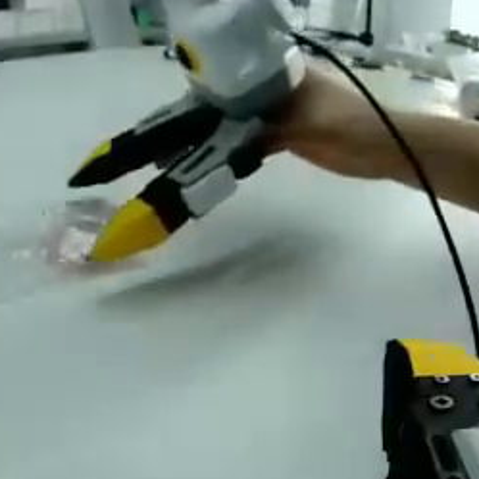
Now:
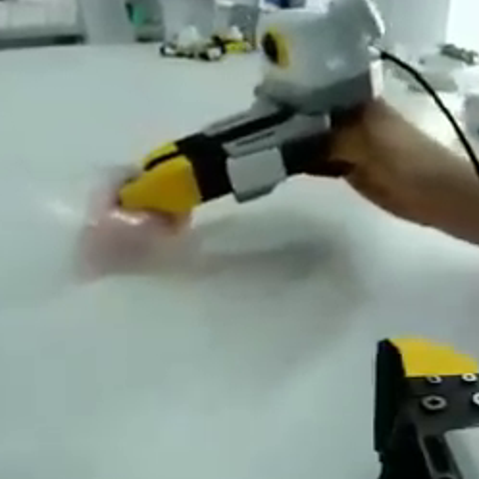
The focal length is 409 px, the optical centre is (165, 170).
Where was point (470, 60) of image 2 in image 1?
[475, 46]
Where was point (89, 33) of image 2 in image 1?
[95, 39]
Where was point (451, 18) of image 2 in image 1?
[454, 4]
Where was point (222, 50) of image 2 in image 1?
hidden
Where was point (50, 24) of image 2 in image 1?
[57, 31]
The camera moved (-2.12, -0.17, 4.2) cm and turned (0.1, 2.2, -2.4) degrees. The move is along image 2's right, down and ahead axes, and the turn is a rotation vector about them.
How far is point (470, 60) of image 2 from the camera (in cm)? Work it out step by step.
Match in image 1: (475, 46)
Lens distortion: too large to triangulate
Estimated depth ≈ 286.2 cm
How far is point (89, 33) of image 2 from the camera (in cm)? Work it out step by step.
Match in image 1: (95, 39)
Lens distortion: too large to triangulate
Estimated depth ≈ 150.6 cm
